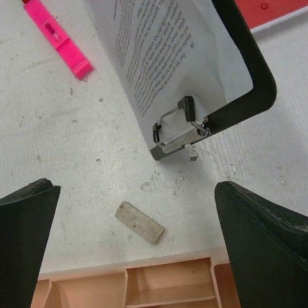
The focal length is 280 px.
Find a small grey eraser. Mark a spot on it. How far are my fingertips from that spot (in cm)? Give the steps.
Where the fingertips would meet: at (134, 187), depth ≈ 14.9 cm
Small grey eraser: at (139, 222), depth ≈ 30.1 cm
Forward = object depth − fingertip depth = 30.1 − 14.9 = 15.2 cm
Right of the fingertips ≈ 0.3 cm
Down from the fingertips ≈ 5.6 cm
Distance = √(forward² + right² + down²) = √(15.2² + 0.3² + 5.6²) = 16.2 cm
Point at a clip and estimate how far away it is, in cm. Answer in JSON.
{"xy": [178, 132], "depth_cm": 19.4}
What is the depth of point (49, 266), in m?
0.32
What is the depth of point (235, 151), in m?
0.30
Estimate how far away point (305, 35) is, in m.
0.31
